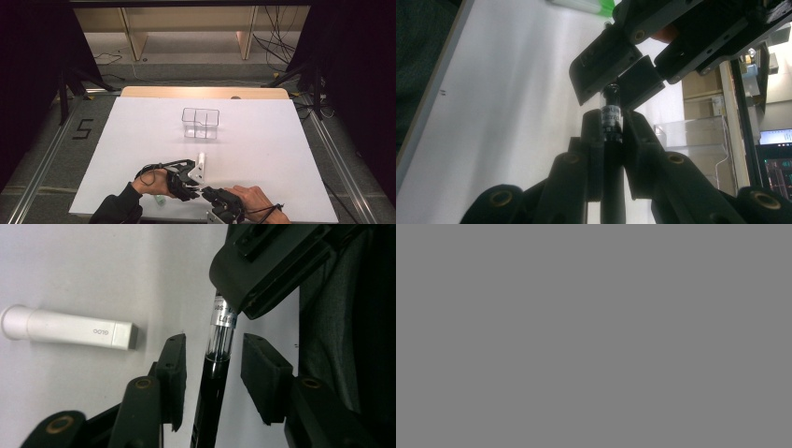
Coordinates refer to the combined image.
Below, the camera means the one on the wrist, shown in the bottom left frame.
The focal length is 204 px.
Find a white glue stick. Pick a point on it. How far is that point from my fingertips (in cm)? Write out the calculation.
Where the fingertips would meet: pixel (215, 349), depth ≈ 11.4 cm
White glue stick: pixel (70, 327), depth ≈ 13.8 cm
Forward = object depth - fingertip depth = 13.8 - 11.4 = 2.4 cm
Right of the fingertips ≈ -9.7 cm
Down from the fingertips ≈ -1.4 cm
Straight-line distance = √(forward² + right² + down²) = √(2.4² + (-9.7)² + (-1.4)²) = 10.1 cm
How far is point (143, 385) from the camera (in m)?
0.068
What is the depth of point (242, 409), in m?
0.148
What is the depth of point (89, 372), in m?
0.155
